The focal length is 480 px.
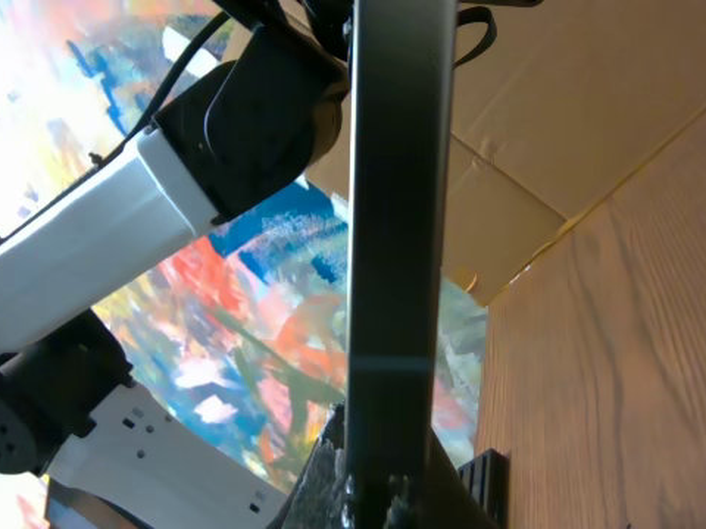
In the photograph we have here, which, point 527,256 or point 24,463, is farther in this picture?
point 527,256

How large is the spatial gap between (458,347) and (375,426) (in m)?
0.918

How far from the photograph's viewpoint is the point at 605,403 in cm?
43.8

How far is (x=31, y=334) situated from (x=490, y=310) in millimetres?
688

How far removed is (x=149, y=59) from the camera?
2.727 ft

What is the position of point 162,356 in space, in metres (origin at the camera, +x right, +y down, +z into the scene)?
(-0.505, 0.244, 1.275)

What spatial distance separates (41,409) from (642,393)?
45.6cm

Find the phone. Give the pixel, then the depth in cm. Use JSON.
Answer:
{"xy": [397, 221], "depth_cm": 5.2}

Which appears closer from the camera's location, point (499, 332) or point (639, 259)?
point (639, 259)

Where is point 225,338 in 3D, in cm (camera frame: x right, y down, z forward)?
(-30.6, 17.9, 115.9)

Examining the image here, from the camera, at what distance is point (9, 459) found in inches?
11.21

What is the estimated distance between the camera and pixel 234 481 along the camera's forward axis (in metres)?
0.345

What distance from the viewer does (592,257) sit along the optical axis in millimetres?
621

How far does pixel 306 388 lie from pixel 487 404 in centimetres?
61.7

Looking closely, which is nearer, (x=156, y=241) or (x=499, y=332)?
(x=156, y=241)

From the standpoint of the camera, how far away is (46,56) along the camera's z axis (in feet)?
2.919

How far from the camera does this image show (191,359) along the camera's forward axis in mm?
1242

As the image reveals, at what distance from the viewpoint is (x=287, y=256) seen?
96.9 centimetres
